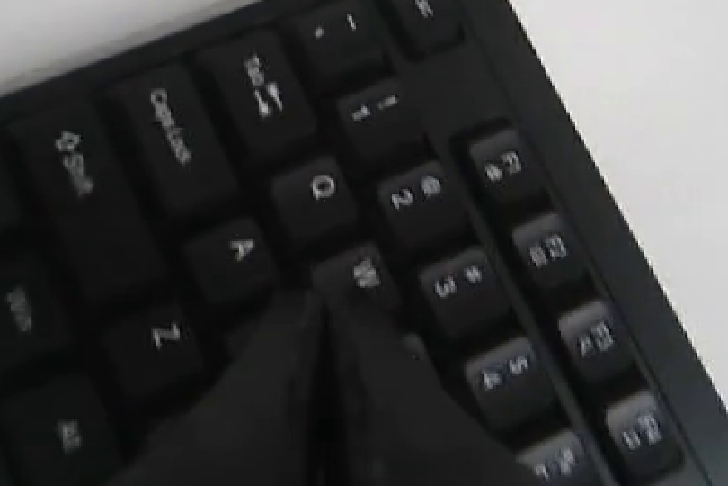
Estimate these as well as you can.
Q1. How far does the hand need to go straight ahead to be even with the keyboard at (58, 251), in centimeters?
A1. 4.5 cm

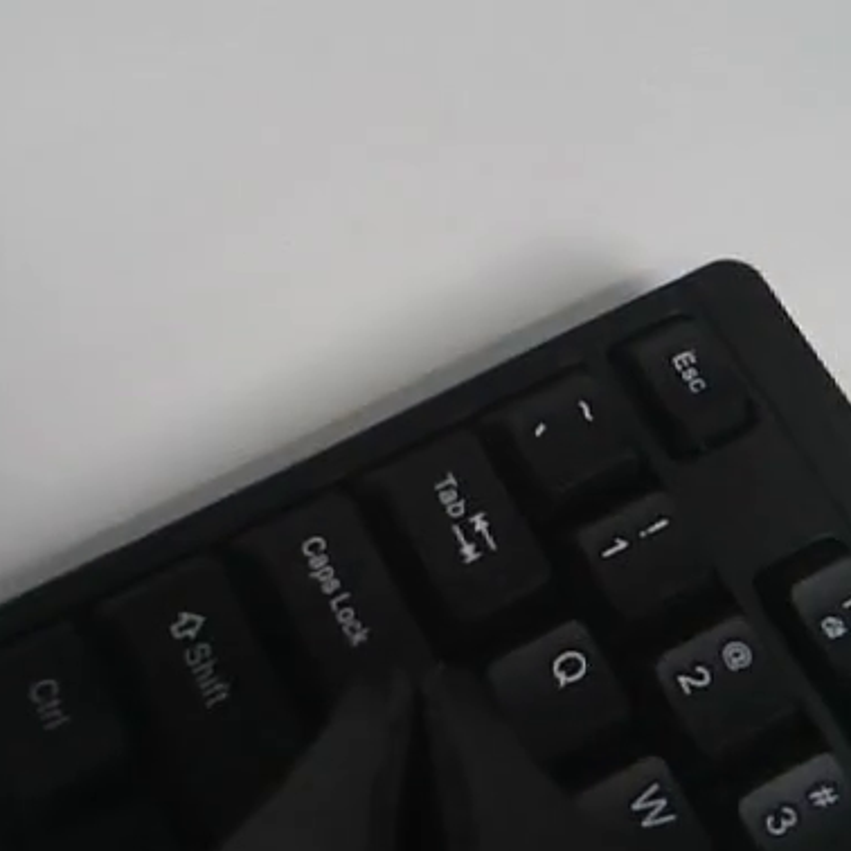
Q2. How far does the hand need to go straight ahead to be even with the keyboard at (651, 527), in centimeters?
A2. 3.4 cm

